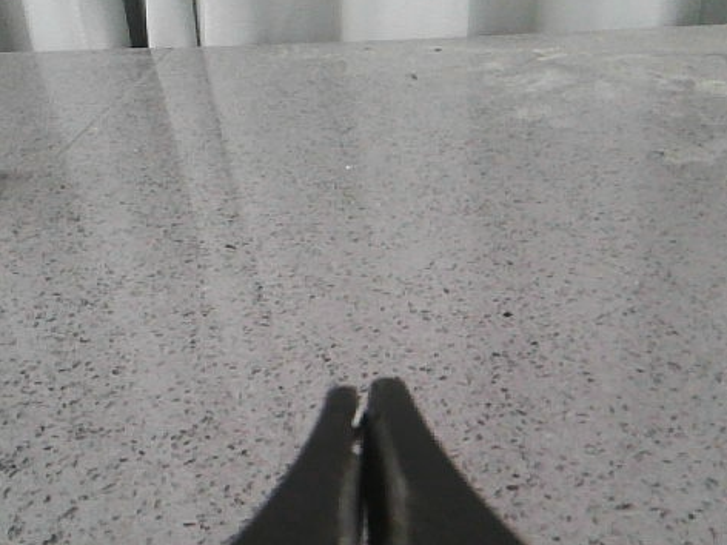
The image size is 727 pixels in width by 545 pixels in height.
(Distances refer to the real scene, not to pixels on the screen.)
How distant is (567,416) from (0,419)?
176mm

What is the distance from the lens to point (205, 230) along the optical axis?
0.35 m

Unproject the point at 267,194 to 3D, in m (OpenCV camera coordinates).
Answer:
(-0.048, -0.039, 0.379)

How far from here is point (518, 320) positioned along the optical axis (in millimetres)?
276

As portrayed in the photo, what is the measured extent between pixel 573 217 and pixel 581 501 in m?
0.17

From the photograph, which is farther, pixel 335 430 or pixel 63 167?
pixel 63 167

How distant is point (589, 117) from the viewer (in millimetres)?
452

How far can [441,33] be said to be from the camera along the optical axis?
0.64 metres

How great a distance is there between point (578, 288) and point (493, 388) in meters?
0.07

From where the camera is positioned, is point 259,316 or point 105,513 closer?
point 105,513

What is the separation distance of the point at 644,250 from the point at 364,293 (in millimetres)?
119

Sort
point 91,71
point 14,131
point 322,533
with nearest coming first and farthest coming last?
1. point 322,533
2. point 14,131
3. point 91,71

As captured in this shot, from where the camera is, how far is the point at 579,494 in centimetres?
20.7

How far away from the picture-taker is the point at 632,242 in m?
0.32

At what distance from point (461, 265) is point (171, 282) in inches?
4.66

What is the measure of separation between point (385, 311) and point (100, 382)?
10.3 cm

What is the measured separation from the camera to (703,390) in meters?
0.24

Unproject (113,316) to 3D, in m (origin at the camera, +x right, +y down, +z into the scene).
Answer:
(-0.095, 0.017, 0.291)

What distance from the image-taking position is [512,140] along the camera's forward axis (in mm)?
427

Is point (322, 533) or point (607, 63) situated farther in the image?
point (607, 63)

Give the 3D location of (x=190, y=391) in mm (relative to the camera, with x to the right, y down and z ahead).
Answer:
(-56, 39, 250)

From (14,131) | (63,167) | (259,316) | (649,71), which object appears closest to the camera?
(259,316)

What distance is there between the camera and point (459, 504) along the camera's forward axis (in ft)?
0.26
